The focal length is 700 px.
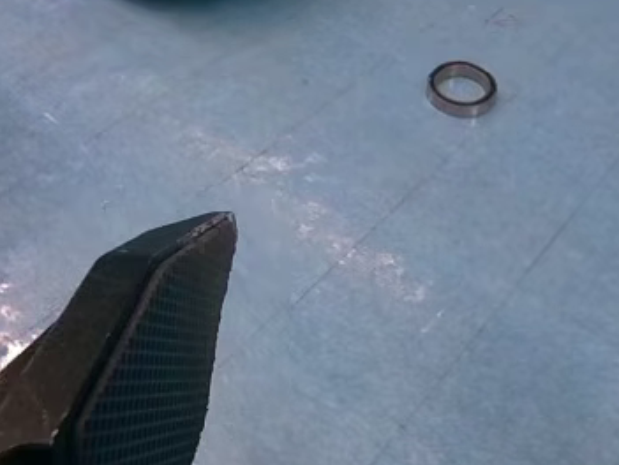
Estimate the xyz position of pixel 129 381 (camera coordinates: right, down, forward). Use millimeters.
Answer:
(-17, 14, 72)

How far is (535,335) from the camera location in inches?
6.14

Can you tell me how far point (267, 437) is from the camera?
14.4 cm

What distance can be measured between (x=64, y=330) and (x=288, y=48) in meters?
0.156

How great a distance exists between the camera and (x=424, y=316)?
0.522 feet

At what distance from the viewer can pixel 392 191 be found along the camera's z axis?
18.0 cm

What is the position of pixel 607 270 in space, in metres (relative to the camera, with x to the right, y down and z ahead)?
(0.074, 0.010, 0.166)

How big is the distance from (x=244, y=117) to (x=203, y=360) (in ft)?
0.371

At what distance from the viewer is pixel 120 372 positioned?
0.070m

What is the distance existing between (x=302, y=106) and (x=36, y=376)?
141 mm

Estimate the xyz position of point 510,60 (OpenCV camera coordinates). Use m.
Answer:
(0.064, -0.055, 0.210)

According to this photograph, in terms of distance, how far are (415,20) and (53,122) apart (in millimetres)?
115

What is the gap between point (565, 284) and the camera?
0.537ft

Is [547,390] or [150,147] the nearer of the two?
[547,390]

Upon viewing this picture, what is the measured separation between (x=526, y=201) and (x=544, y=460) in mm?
67

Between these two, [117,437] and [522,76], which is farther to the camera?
[522,76]

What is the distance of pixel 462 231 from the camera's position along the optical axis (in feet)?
0.567

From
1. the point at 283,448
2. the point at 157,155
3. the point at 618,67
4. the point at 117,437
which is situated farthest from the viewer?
the point at 618,67

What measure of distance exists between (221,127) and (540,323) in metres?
0.099

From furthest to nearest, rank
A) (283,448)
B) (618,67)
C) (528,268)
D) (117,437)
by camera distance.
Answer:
(618,67) → (528,268) → (283,448) → (117,437)

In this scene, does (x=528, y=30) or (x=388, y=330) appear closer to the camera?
(x=388, y=330)

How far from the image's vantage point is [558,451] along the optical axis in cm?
14.1

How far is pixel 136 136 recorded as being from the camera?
7.53 inches
